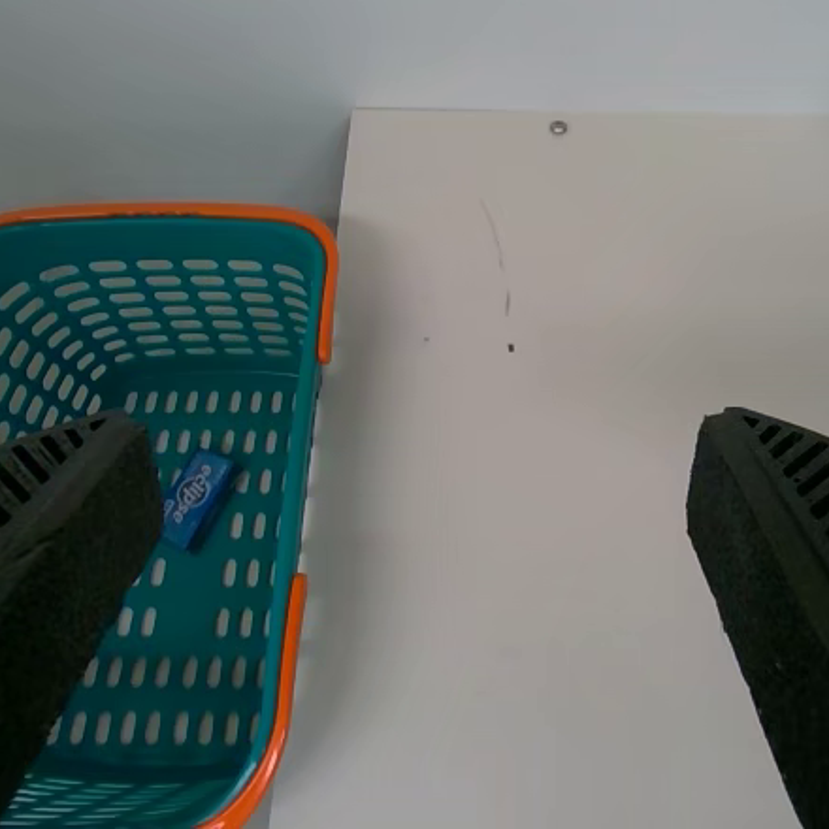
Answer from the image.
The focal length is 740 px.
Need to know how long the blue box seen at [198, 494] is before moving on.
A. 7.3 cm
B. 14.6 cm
A. 7.3 cm

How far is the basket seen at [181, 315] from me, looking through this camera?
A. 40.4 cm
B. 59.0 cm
B. 59.0 cm

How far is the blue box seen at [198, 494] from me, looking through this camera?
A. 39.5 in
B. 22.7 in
B. 22.7 in

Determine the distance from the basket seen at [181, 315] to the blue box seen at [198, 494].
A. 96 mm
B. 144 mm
B. 144 mm

